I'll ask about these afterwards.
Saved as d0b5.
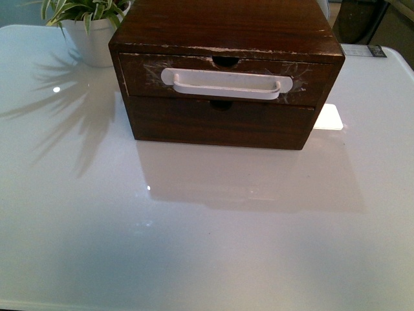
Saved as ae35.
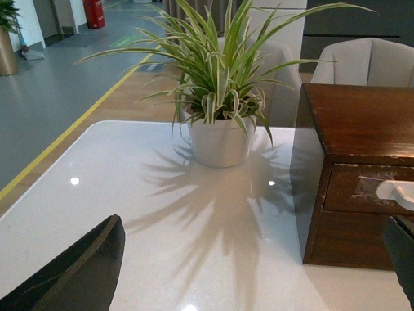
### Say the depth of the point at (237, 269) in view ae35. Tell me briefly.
494 mm or so.

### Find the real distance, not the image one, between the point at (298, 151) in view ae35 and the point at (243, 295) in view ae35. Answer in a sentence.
That's roughly 271 mm.

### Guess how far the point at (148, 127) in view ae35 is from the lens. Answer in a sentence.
I'd estimate 912 mm.

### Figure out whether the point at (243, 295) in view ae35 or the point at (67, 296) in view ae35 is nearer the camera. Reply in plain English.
The point at (67, 296) in view ae35, by the look of it.

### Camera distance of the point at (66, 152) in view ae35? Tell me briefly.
800 mm.

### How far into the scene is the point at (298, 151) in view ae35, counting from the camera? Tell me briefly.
About 590 mm from the camera.

